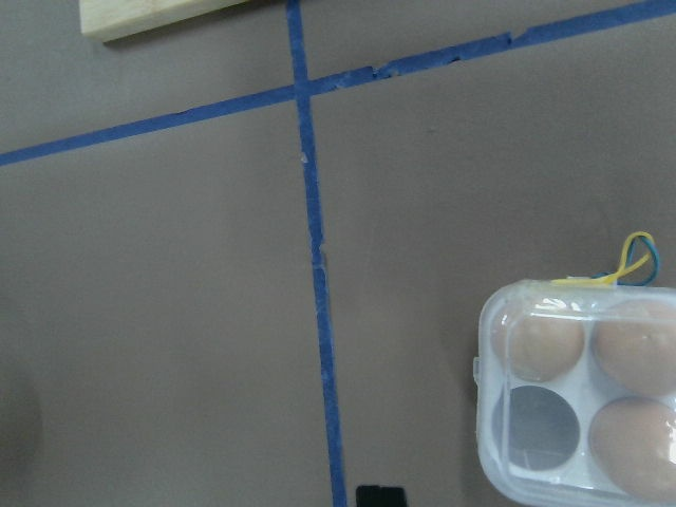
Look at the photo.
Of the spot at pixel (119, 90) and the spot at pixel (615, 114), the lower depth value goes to the spot at pixel (615, 114).
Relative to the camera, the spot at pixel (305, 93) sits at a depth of 32 centimeters.
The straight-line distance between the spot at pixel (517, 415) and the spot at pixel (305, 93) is 23 centimeters.
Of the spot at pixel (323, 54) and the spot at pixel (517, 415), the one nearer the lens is the spot at pixel (517, 415).
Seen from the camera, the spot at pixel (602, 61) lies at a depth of 26 centimeters.
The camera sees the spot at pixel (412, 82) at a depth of 30 centimeters.
